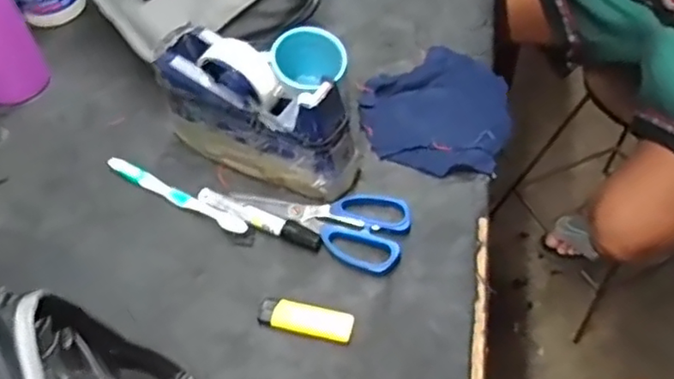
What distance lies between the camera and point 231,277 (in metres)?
0.57

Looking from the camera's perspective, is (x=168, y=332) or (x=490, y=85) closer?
(x=168, y=332)

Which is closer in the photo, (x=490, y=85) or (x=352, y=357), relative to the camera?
(x=352, y=357)

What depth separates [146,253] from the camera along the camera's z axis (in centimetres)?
58.4

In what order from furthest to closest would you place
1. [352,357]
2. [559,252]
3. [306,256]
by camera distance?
[559,252] → [306,256] → [352,357]

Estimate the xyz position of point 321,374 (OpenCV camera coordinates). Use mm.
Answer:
(-13, 153, 508)

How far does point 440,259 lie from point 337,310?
109 millimetres

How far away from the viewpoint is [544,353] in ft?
4.54

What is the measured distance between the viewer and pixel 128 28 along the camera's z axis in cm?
68.6

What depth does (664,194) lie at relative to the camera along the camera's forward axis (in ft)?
2.75

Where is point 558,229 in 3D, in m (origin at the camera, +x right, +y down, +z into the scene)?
(0.467, 0.084, 1.293)

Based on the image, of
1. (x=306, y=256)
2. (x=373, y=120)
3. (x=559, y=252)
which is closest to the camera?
(x=306, y=256)

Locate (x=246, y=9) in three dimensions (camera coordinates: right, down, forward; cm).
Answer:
(-10.0, -20.0, 68.0)

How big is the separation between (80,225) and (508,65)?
0.93 metres

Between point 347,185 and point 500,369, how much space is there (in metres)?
0.96

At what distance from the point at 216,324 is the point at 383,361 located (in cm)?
15.0

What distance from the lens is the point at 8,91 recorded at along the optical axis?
0.69 metres

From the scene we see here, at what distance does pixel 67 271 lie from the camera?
578 millimetres

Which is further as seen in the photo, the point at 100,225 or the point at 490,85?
the point at 490,85

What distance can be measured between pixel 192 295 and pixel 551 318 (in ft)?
3.45

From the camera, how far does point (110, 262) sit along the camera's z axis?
580 millimetres

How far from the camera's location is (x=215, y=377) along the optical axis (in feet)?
1.67

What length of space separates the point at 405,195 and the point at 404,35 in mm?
264
